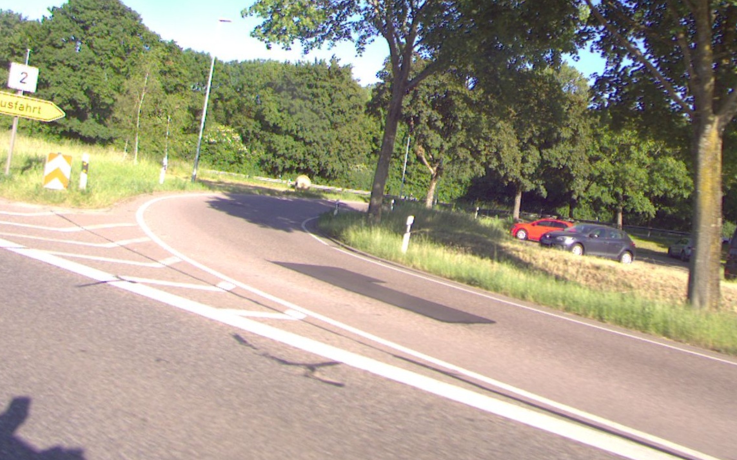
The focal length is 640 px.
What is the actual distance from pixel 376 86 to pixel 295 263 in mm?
32212

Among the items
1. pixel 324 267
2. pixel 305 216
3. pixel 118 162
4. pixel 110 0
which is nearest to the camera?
pixel 324 267

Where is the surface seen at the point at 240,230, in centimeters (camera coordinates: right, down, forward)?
(-338, -2, 1764)

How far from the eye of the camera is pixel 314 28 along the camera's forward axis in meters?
20.5

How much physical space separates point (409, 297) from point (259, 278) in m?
2.24

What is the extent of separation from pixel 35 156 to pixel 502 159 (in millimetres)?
26719

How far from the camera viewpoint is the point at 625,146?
5324cm

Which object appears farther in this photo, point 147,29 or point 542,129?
point 147,29

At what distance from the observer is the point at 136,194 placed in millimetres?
21217

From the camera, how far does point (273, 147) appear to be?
73.5 m

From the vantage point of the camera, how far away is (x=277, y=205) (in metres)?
33.7

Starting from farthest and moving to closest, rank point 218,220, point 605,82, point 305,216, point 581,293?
point 305,216 → point 218,220 → point 605,82 → point 581,293

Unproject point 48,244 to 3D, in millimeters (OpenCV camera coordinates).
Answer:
(-4590, 175, 9863)

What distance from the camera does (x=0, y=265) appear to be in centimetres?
789

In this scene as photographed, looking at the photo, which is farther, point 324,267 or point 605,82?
point 605,82

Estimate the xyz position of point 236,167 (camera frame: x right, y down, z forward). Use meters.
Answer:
(-14.98, -7.10, 75.39)

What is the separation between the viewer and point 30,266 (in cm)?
805

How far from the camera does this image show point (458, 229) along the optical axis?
2197 centimetres

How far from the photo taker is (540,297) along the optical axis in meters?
11.6

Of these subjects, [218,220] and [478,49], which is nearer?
[478,49]

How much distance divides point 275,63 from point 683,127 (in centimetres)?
6863

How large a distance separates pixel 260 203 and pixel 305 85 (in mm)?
43813

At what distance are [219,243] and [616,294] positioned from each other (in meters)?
7.77
